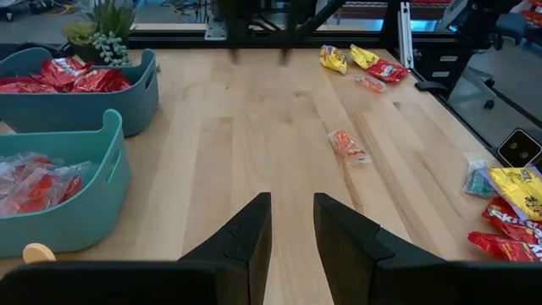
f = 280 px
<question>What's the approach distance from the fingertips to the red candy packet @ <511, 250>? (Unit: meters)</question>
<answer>Roughly 0.105 m.</answer>
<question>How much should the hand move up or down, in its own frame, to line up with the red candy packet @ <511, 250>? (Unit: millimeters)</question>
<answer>It's 108 mm down.</answer>
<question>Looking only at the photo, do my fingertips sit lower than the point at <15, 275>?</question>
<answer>No.</answer>
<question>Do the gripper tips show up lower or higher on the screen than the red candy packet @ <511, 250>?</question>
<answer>The gripper tips are higher in the shot.</answer>
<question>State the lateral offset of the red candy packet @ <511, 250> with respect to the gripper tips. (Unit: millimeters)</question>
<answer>It's 203 mm right.</answer>
